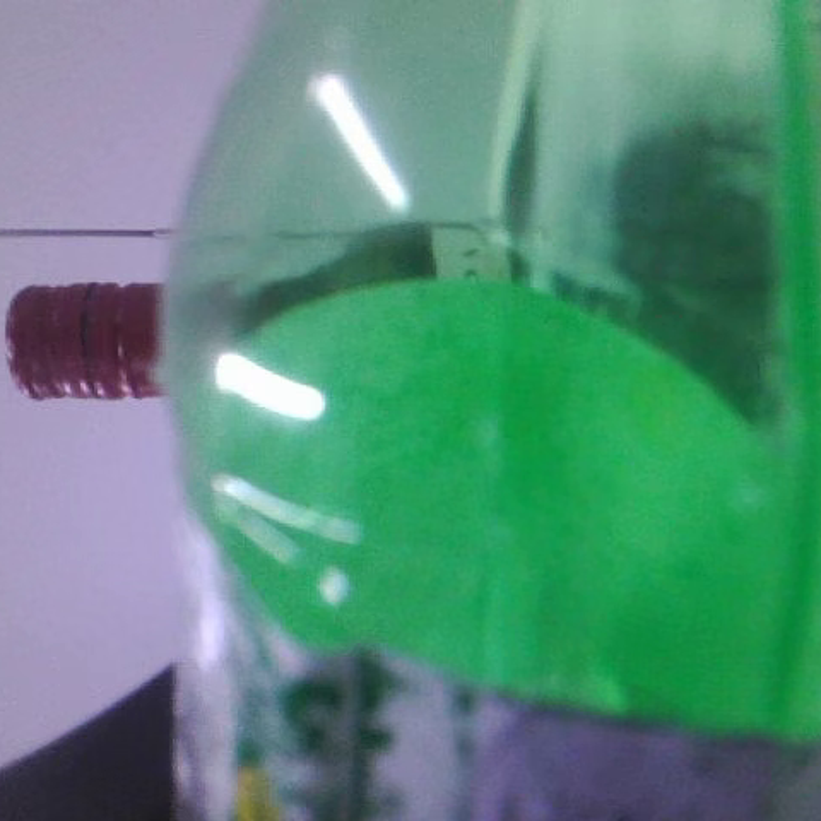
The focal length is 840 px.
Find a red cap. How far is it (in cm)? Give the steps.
Location: (81, 341)
Opposite edges: (83, 284), (83, 397)
Apparent span = 397 − 284 = 113 px
Physical span ≈ 2.8 cm
Distance from the camera = focal length × physical span ÷ apparent span = 840 × 2.8 ÷ 113 = 20.8 cm
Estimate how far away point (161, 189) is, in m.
0.40
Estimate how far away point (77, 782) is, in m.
0.07
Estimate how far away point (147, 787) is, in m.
0.06
